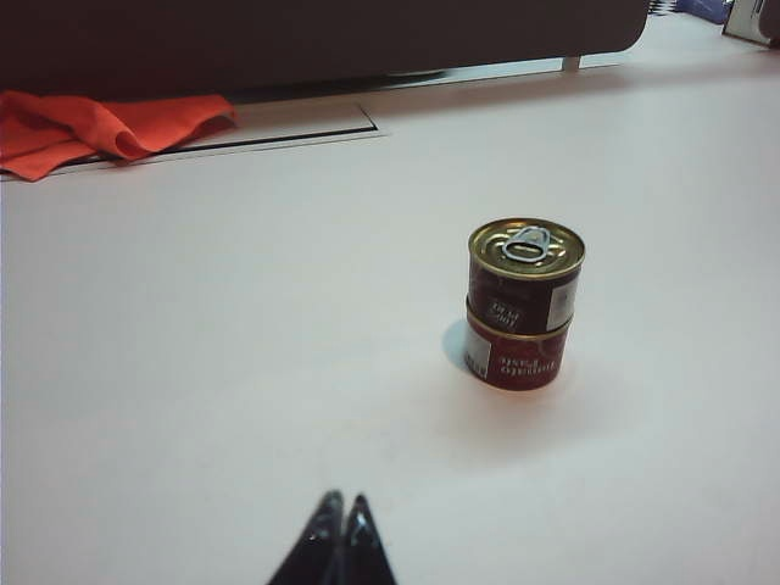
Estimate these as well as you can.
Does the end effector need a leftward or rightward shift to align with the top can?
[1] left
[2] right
[2]
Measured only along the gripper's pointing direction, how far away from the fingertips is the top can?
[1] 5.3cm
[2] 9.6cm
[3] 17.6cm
[3]
